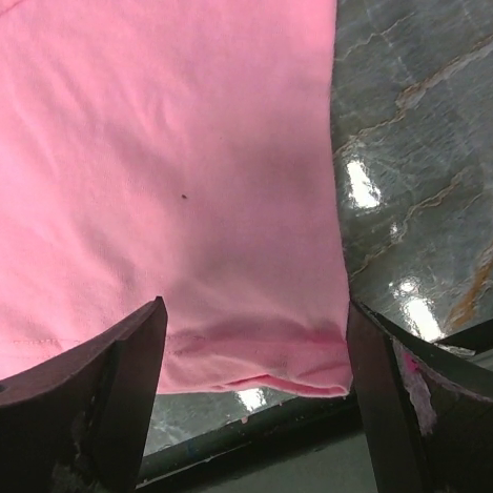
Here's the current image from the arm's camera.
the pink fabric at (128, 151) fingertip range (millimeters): 74
